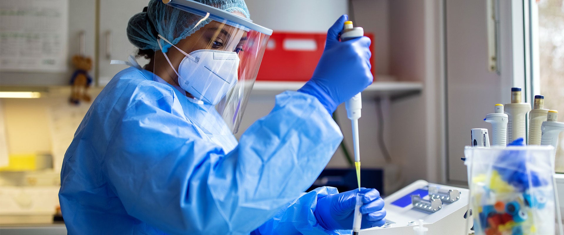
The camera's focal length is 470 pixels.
The red plastic box sits 1430 millimetres from the camera.
The blue nitrile glove at (340,69) sits 737 millimetres from the camera.
The single-channel pipette on stand at (354,101) sits 768 millimetres from the camera.
Pixel (52,105) sits 1648 millimetres from the camera.
The teddy bear sits 1469 millimetres from the camera.
The white n95 respirator mask sits 851 millimetres from the camera.
